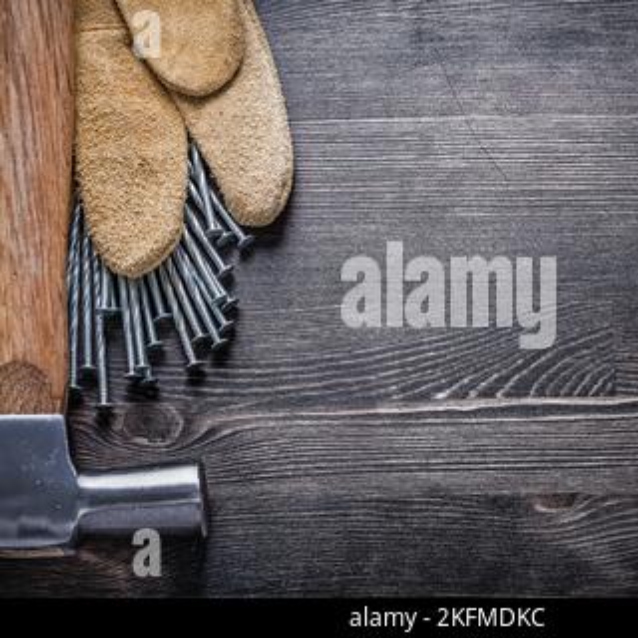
Would you say the pile of nails is wider than 0.2 m? Reply YES or NO.
Answer:
NO
